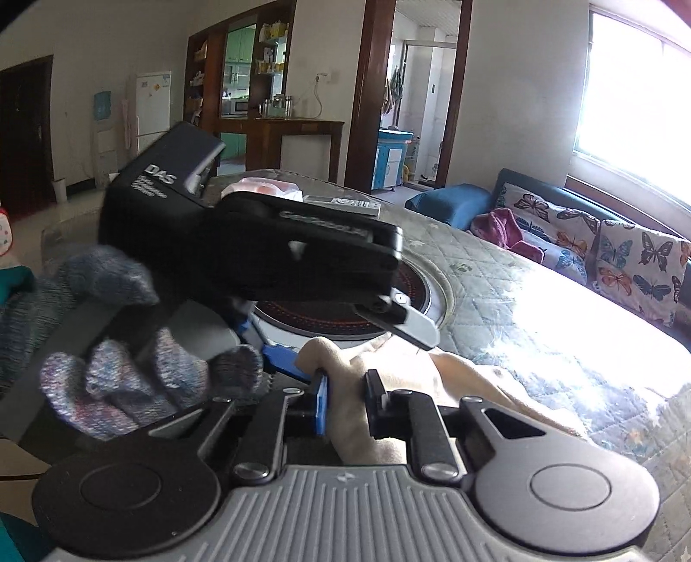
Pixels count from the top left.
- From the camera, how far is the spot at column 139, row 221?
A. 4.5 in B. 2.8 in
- A
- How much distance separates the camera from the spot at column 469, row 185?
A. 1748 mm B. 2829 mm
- A
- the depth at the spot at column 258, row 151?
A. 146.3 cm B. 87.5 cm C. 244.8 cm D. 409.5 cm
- C
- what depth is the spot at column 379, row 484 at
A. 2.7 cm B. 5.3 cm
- B
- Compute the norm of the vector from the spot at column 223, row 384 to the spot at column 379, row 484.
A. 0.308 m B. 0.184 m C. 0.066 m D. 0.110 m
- D
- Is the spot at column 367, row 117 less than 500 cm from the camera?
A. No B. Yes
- B
